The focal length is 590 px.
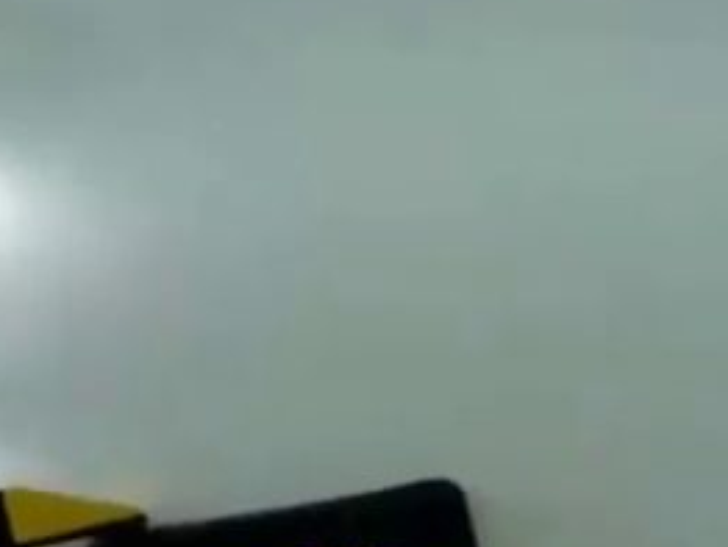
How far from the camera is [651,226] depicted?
113mm

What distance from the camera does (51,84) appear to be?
0.986 ft

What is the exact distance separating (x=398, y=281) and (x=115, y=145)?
0.16m

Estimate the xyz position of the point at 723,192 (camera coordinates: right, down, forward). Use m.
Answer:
(0.074, -0.017, 0.105)

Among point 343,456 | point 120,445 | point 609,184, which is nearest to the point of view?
point 609,184

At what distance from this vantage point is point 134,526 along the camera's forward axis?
0.18m

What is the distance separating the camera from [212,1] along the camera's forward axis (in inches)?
8.56

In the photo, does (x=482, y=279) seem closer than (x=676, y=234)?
No

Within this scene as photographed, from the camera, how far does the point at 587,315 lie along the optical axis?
117mm

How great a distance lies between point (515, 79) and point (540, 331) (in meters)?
0.06

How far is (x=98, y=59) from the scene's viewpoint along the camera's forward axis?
26.8 cm

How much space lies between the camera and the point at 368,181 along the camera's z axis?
0.511 ft

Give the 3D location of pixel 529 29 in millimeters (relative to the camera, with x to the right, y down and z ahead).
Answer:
(42, -62, 137)

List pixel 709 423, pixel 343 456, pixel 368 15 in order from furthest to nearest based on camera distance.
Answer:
pixel 368 15
pixel 343 456
pixel 709 423

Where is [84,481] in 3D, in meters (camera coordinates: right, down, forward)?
(-0.111, 0.084, 0.207)

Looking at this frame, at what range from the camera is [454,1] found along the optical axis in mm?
151

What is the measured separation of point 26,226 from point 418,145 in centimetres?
23.4

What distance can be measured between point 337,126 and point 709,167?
0.10 metres

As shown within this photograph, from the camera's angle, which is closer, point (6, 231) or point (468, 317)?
point (468, 317)

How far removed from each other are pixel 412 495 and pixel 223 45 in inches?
6.72

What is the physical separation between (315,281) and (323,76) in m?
0.06

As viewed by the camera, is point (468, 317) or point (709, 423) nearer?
point (709, 423)

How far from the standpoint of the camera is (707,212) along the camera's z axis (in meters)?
0.11
